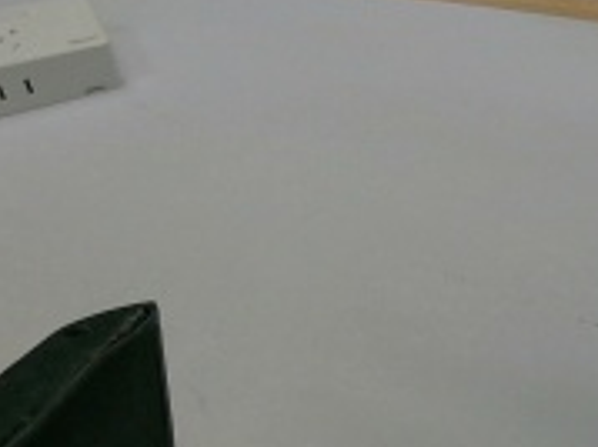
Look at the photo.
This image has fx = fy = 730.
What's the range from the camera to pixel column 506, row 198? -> Its depth is about 26.5 centimetres.
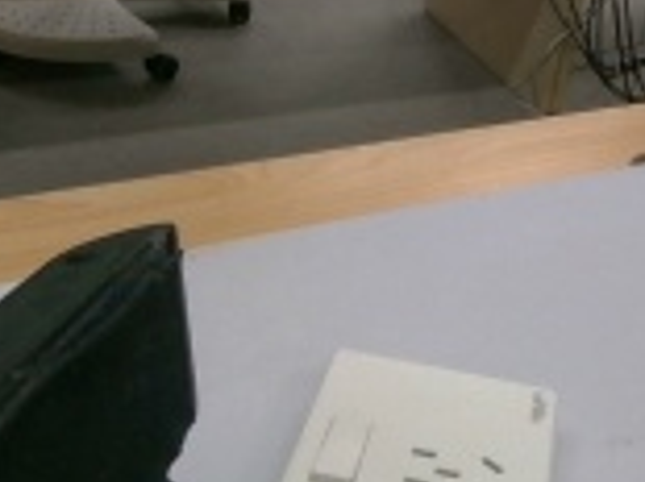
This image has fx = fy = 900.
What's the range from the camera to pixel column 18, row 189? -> Its depth is about 157.0 centimetres.
